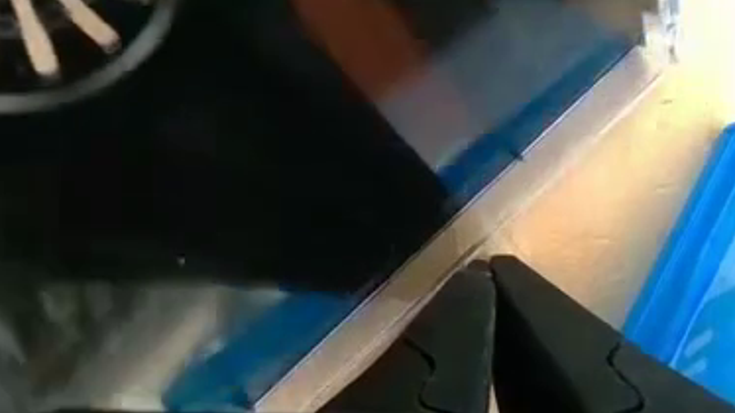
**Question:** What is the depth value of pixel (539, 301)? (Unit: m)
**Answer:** ~0.086 m

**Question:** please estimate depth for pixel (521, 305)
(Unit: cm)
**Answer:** ~8.6 cm

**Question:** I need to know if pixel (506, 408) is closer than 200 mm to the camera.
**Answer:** yes

